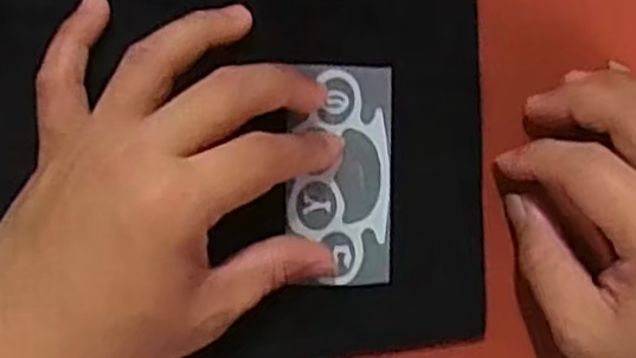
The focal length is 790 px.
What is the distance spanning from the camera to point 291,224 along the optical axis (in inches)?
12.76

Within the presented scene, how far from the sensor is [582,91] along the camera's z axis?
1.041ft

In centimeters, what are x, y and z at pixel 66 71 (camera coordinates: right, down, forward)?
(-9.4, -4.0, 29.9)

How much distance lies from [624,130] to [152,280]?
0.589 feet

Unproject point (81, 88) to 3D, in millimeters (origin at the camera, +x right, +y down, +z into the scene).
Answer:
(-90, -34, 302)

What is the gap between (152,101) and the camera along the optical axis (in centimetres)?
28.6

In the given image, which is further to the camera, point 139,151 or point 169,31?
point 169,31

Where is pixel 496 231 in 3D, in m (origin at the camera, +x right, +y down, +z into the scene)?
(0.075, 0.022, 0.331)

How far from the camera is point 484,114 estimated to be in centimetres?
33.5

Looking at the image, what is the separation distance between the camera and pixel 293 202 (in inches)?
12.82

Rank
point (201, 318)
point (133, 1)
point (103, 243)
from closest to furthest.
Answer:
point (103, 243), point (201, 318), point (133, 1)

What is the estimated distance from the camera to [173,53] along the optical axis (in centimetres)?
29.6

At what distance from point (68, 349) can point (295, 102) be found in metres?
0.123

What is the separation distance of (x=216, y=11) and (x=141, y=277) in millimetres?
113

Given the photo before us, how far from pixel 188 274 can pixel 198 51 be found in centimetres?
8.8

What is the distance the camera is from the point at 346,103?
330mm

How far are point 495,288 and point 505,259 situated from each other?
13mm

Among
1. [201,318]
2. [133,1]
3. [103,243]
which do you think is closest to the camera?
[103,243]

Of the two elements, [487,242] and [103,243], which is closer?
[103,243]

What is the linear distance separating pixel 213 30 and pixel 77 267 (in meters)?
0.107

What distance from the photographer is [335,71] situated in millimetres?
329

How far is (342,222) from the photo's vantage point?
0.328 meters

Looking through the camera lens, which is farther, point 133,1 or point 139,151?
point 133,1
